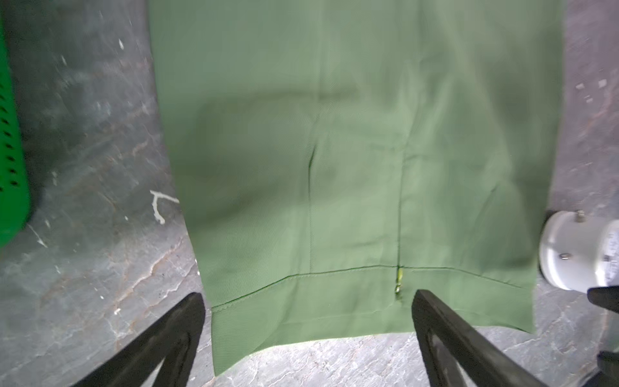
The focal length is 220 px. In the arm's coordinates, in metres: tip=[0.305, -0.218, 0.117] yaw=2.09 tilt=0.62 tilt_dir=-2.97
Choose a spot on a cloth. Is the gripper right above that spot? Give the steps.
Cloth: at (359, 123)
Where the gripper would land: (283, 261)
Offset right in the image ≈ 0.066 m
Offset up in the image ≈ 0.113 m
Image right, in the arm's axes = (cos(yaw), sin(yaw)) = (cos(2.09), sin(2.09)) = (-0.496, 0.868)
Image up, in the arm's axes = (-sin(yaw), cos(yaw)) = (-0.868, -0.496)
Move = offset right × image right + offset up × image up = 0.066 × (-0.496, 0.868) + 0.113 × (-0.868, -0.496) = (-0.131, 0.001) m
New position = tip + move = (0.305, -0.218) + (-0.131, 0.001) = (0.174, -0.217) m
Distance to move = √((-0.131)² + 0.001²) = 0.131 m
Lined up (within 0.02 m)? 0.131 ≥ 0.02, so no
